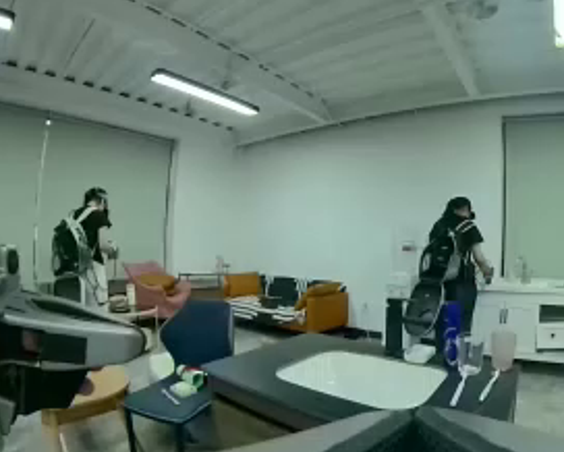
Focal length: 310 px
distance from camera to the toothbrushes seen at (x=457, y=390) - 57 cm
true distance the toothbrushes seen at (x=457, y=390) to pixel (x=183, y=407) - 120 cm
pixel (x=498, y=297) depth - 209 cm
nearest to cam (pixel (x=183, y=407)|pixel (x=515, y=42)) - pixel (x=183, y=407)
